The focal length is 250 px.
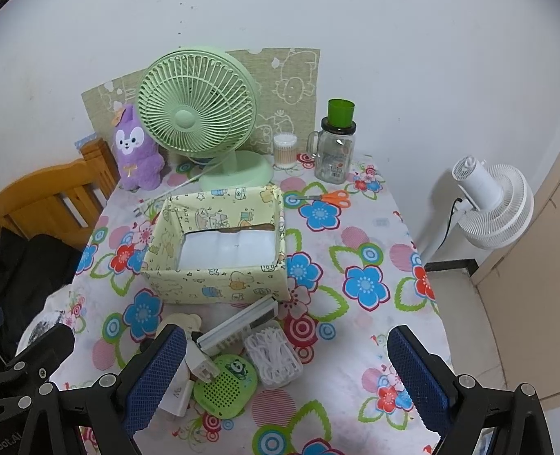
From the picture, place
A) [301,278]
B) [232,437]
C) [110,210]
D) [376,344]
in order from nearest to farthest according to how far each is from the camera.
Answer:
[232,437], [376,344], [301,278], [110,210]

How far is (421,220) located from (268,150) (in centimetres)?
64.1

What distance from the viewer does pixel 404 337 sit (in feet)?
0.294

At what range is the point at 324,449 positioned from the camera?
0.220 meters

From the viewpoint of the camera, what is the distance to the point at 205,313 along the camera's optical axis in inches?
14.04

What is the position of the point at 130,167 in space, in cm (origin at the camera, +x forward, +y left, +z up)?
(51.7, 35.5, 15.3)

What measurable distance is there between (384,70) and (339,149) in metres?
0.254

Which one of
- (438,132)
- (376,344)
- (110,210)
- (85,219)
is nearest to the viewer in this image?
(376,344)

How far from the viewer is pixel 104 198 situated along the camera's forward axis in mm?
685

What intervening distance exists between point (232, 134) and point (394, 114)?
440 millimetres

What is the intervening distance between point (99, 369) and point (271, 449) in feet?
0.977

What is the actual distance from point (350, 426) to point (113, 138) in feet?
2.478

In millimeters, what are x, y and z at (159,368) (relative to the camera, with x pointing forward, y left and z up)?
(78, 47, -53)

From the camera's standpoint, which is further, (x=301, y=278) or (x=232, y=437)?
(x=301, y=278)

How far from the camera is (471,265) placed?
45.49 inches

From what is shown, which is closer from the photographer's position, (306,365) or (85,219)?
(306,365)

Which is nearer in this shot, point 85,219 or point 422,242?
point 85,219

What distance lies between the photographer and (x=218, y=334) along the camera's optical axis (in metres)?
0.295

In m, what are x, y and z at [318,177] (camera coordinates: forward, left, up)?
(0.568, -0.087, 0.115)

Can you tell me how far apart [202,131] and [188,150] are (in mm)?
58

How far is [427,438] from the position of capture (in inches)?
8.20

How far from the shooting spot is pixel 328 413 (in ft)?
0.834

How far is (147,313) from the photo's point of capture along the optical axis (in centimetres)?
35.3
